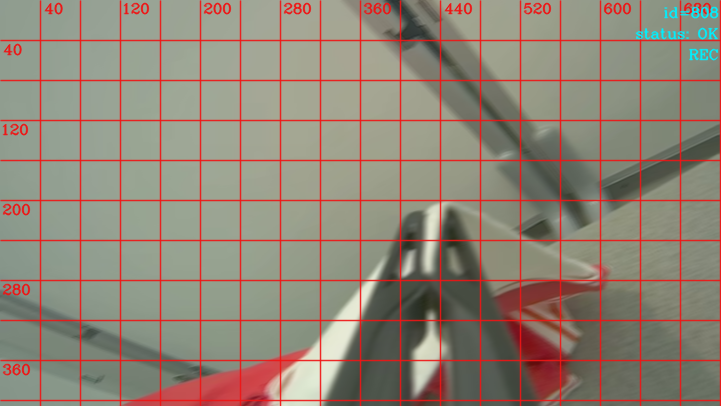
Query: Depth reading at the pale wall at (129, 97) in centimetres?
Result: 64.6
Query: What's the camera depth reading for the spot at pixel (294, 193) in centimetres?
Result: 74.6
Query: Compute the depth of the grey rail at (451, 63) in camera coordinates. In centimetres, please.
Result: 56.7
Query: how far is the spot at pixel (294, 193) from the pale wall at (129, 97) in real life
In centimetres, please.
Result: 27.9
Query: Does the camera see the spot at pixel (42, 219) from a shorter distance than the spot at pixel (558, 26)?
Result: No
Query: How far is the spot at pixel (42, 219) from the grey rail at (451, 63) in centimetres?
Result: 78.2
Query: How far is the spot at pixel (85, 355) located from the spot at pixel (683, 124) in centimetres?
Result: 125.9
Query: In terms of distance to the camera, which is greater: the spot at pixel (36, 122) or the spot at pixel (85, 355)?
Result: spot at pixel (85, 355)
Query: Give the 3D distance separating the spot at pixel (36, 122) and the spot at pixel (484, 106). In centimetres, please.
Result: 68.0
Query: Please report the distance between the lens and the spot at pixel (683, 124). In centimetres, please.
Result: 56.3
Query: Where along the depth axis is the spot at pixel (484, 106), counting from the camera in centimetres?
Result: 60.8
